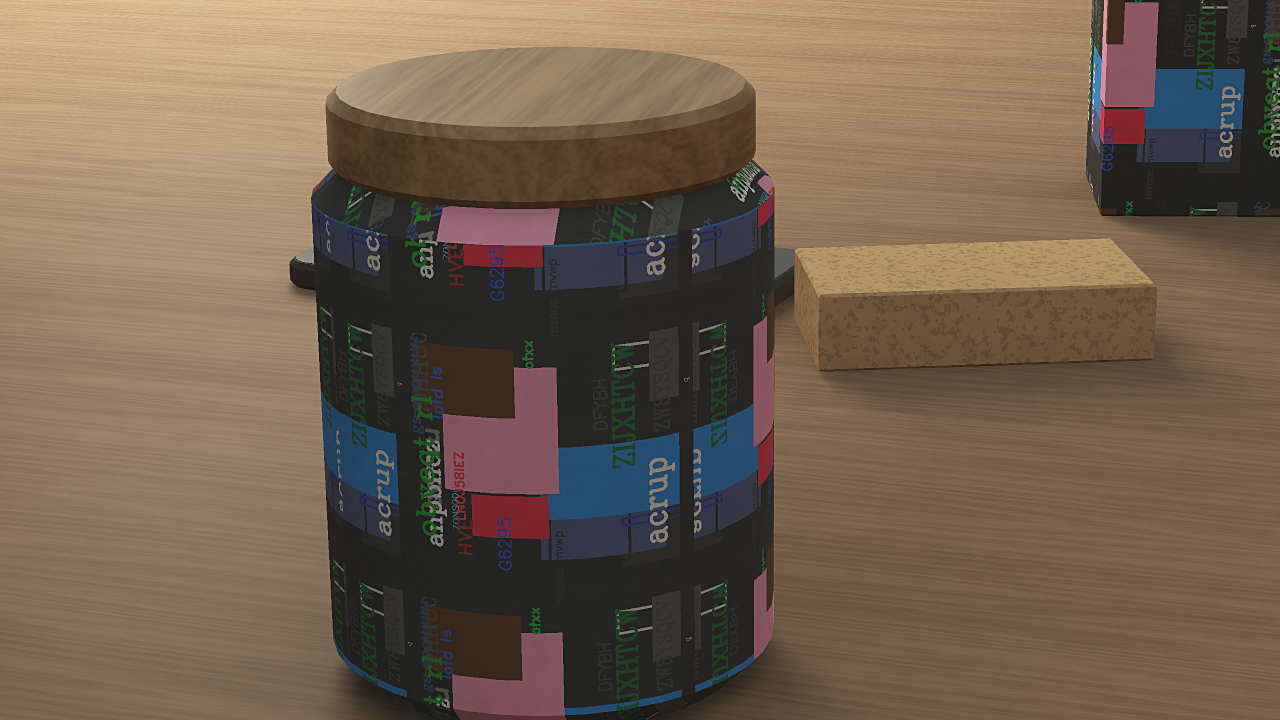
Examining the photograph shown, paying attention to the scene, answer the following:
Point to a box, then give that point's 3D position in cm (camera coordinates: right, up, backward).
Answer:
(973,305), at (8.9, 1.5, -71.3)

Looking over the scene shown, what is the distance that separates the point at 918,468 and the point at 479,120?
0.672 ft

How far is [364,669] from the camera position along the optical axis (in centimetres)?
51.1

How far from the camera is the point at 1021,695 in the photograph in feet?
1.688

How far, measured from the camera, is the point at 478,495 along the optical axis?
483mm

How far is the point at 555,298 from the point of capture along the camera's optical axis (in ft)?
1.544

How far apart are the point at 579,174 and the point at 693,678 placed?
0.331 ft

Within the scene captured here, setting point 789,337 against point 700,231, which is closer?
point 700,231

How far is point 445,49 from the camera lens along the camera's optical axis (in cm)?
117.8

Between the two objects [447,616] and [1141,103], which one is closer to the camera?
[447,616]

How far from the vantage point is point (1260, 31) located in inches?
33.58

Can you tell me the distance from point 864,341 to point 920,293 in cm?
2.0

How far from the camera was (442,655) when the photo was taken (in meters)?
0.495

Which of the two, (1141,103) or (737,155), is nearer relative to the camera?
(737,155)

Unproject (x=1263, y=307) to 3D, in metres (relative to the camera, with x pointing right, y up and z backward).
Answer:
(0.180, 0.015, -0.770)

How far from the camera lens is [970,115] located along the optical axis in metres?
1.030

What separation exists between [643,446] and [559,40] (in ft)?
2.400

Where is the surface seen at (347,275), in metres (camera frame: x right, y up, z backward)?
(-0.053, 0.015, -0.487)
